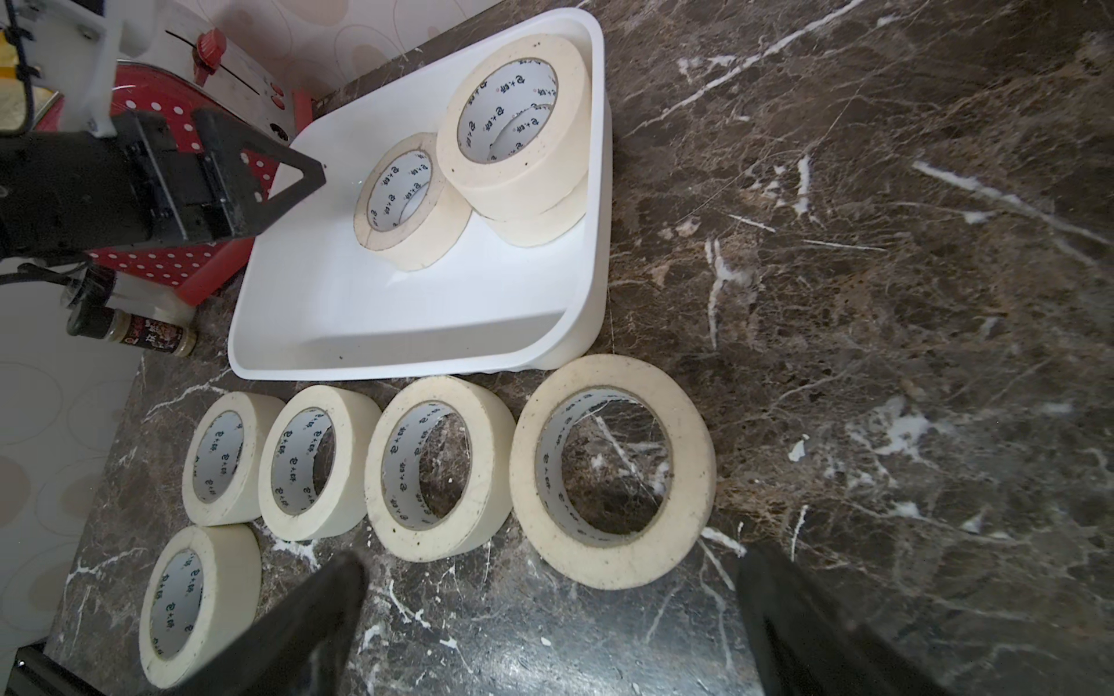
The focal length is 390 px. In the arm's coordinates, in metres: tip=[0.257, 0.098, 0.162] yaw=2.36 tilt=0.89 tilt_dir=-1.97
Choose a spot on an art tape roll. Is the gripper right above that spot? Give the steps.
Art tape roll: pixel (226, 559)
Spot straight below the gripper: (654, 531)
Error right in the picture ≈ -0.380 m
Error up in the picture ≈ -0.039 m
Picture right, in the arm's axes = (cos(yaw), sin(yaw)) = (cos(2.36), sin(2.36)) = (-0.710, 0.704)
Picture up, in the arm's axes = (-sin(yaw), cos(yaw)) = (-0.704, -0.710)
Move = error right × picture right + error up × picture up = -0.380 × (-0.710, 0.704) + (-0.039) × (-0.704, -0.710) = (0.297, -0.240) m
New position = tip + move = (0.257, 0.098) + (0.297, -0.240) = (0.554, -0.142) m
Distance to move = √(0.297² + (-0.240)²) = 0.382 m
Lined up (within 0.02 m)? 0.382 ≥ 0.02, so no
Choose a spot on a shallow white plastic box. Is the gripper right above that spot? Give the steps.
Shallow white plastic box: pixel (505, 308)
Spot straight below the gripper: (654, 531)
Error right in the picture ≈ -0.115 m
Error up in the picture ≈ 0.148 m
Picture right, in the arm's axes = (cos(yaw), sin(yaw)) = (cos(2.36), sin(2.36)) = (-0.710, 0.704)
Picture up, in the arm's axes = (-sin(yaw), cos(yaw)) = (-0.704, -0.710)
Move = error right × picture right + error up × picture up = -0.115 × (-0.710, 0.704) + 0.148 × (-0.704, -0.710) = (-0.023, -0.186) m
New position = tip + move = (0.257, 0.098) + (-0.023, -0.186) = (0.234, -0.088) m
Distance to move = √((-0.023)² + (-0.186)²) = 0.187 m
Lined up (within 0.02 m)? 0.187 ≥ 0.02, so no
